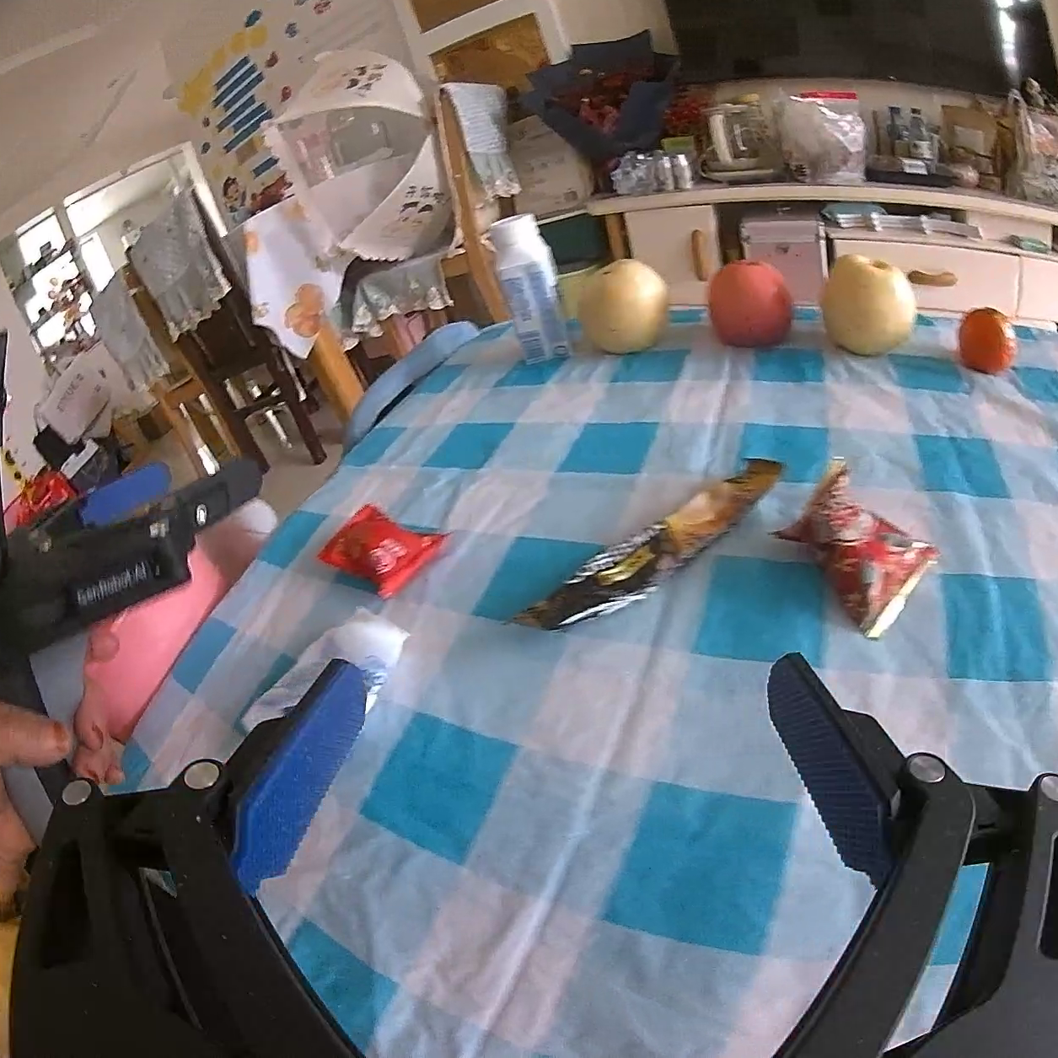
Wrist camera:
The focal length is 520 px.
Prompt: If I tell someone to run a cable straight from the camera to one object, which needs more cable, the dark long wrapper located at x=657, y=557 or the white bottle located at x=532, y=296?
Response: The white bottle

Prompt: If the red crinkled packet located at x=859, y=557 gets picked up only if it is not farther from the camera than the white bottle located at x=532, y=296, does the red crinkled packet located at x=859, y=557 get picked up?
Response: Yes

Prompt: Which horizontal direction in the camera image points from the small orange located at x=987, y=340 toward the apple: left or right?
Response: Left

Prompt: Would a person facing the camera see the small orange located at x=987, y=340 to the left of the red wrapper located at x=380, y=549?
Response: Yes

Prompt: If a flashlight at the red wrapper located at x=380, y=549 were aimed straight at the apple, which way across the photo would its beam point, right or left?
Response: Right

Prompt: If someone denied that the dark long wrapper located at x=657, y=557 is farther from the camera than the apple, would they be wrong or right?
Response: Right

